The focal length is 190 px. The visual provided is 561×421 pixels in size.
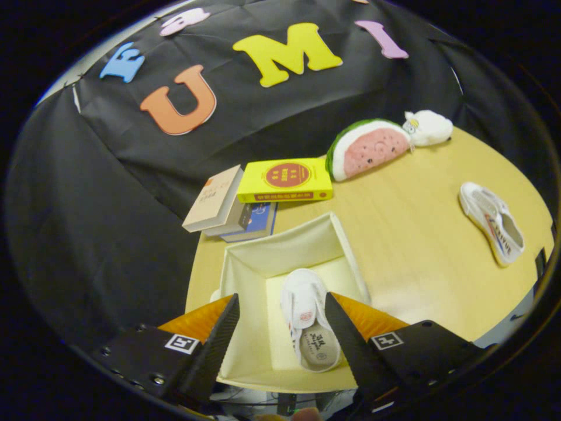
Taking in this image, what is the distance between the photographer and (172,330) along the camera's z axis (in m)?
0.074

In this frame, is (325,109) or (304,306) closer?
(304,306)

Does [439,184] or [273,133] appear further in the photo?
[273,133]

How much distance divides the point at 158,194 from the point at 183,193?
5.56 inches

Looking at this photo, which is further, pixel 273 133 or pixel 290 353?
pixel 273 133

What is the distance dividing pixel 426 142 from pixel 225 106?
74.4 centimetres

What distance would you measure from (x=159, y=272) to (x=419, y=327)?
0.966 meters

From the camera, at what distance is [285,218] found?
1.754ft

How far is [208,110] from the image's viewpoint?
0.607m

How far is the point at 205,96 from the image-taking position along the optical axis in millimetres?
563

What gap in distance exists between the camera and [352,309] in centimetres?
10.9

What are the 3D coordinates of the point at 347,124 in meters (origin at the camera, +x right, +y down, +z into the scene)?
(0.279, -0.415, 0.672)

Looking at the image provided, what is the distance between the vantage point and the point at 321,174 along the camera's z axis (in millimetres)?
528

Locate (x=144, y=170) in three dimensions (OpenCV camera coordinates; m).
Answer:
(-0.677, -0.229, 0.729)

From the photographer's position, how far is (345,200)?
48.9 cm

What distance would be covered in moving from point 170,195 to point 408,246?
3.257 ft

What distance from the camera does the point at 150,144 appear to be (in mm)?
654

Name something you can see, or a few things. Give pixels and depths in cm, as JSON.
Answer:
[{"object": "yellow book", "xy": [286, 180], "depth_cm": 52.1}, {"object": "shoe", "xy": [309, 327], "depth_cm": 27.6}]
